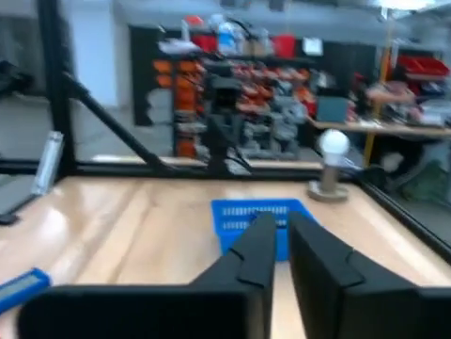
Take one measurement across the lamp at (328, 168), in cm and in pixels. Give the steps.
Real span ~ 16.0 cm
Endpoints: (327, 202), (330, 130)
Span in pixels = sqrt((330 - 327)**2 + (202 - 130)**2) = 72 px
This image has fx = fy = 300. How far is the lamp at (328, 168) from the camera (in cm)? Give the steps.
Depth = focal length * real span / span in pixels = 300 * 16.0 / 72 = 66.7 cm
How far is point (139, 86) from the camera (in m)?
3.890
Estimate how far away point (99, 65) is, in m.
4.730
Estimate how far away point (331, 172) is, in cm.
69.4
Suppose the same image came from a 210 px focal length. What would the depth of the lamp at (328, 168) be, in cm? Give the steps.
Depth = focal length * real span / span in pixels = 210 * 16.0 / 72 = 46.7 cm
